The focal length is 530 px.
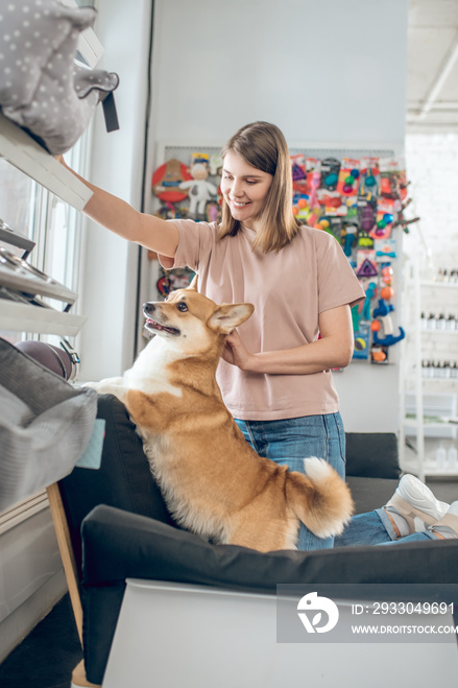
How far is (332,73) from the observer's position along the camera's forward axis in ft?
12.6

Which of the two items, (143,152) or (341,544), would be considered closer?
(341,544)

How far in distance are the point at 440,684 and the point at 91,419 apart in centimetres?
77

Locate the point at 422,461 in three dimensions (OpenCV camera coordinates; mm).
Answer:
(1594, 973, 4411)

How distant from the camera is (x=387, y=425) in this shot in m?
3.77

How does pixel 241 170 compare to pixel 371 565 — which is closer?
pixel 371 565

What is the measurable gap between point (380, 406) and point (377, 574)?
2.90 m

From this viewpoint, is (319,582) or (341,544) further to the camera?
(341,544)

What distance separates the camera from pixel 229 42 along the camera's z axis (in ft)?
12.7

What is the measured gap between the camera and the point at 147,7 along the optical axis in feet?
10.9

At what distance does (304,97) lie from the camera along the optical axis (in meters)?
3.85

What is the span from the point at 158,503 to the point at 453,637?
665 mm

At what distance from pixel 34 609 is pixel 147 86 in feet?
10.1

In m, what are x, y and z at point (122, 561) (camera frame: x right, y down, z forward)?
(-0.19, 0.39, 0.98)

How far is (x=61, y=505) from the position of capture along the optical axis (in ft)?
3.60

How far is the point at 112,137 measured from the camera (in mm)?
3136

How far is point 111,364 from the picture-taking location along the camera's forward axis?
122 inches

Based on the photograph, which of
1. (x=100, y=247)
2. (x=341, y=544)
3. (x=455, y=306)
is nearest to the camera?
(x=341, y=544)

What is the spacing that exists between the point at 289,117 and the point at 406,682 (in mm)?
3666

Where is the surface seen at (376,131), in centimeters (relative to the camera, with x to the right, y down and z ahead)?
(106, -153, 382)

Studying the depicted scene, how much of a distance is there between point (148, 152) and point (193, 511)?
2.87 metres

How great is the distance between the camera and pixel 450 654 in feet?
3.17

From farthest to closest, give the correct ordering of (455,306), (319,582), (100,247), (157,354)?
(455,306) > (100,247) > (157,354) > (319,582)
